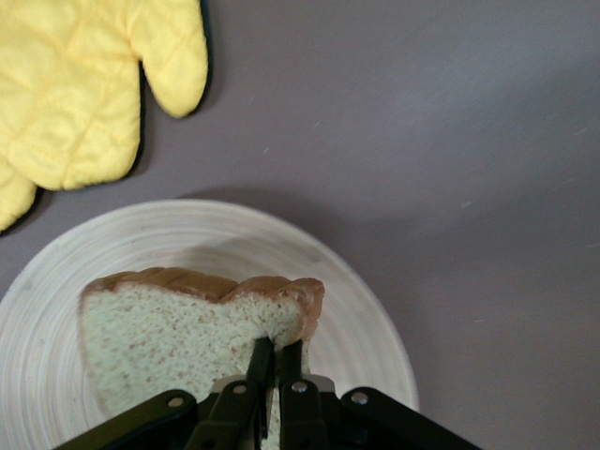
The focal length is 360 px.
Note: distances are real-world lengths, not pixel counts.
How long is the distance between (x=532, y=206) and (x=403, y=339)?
0.133 m

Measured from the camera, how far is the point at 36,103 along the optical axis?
231mm

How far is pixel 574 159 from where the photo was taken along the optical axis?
9.76 inches

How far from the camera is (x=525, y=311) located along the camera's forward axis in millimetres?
264

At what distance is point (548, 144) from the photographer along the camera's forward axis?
24.7 cm

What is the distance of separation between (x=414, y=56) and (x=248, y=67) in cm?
11.3

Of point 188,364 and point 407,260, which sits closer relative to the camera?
point 188,364

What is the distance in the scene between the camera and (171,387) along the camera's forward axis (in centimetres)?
16.7

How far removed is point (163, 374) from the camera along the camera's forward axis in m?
0.166

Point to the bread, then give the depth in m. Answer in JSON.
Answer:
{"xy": [179, 338], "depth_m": 0.160}

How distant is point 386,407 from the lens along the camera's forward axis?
0.104 meters

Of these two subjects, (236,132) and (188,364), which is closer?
(188,364)

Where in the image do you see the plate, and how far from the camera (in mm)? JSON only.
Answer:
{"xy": [366, 328], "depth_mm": 245}

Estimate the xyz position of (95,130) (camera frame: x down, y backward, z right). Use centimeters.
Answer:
(-6.3, -23.8, -13.7)

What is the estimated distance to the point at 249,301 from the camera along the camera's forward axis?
14.8 centimetres

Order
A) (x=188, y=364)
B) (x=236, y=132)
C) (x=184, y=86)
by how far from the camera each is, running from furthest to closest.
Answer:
(x=236, y=132), (x=184, y=86), (x=188, y=364)

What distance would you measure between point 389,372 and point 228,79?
227mm

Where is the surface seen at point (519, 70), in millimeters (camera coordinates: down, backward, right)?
(-105, -242, 147)

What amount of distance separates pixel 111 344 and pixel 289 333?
0.285 ft
